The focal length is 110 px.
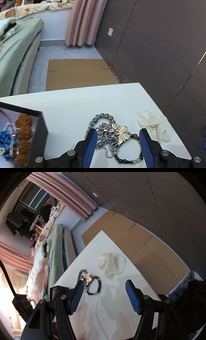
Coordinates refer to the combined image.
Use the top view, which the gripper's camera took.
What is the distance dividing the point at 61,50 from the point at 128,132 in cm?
144.9

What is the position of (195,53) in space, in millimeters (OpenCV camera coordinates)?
(453, -182, 414)

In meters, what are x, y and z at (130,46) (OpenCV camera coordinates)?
(0.223, -0.329, 0.908)

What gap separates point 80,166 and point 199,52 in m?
0.63

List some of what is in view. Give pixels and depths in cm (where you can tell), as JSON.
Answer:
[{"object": "bed", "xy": [5, 66]}, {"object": "black box", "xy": [40, 130], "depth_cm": 12.8}, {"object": "dark wardrobe", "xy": [171, 38], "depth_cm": 54.3}, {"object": "dark-and-green bead bracelet", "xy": [129, 159]}, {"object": "gold flower pendant", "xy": [121, 132], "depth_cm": 19.1}, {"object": "grey bead bracelet", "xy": [103, 117]}]

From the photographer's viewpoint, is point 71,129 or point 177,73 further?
point 177,73

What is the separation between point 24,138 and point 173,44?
725 mm

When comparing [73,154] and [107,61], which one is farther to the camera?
[107,61]

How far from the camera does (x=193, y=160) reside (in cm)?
4.5

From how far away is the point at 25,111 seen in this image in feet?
0.43

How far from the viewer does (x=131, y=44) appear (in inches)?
35.32

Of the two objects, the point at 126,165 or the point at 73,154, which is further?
the point at 126,165

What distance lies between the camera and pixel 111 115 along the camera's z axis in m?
0.23

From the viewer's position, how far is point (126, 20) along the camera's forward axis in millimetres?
937

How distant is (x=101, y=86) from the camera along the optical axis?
28.9 cm

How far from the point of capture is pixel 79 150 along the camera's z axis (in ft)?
0.24

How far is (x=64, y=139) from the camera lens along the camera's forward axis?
16.6cm

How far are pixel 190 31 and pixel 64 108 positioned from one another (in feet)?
2.18
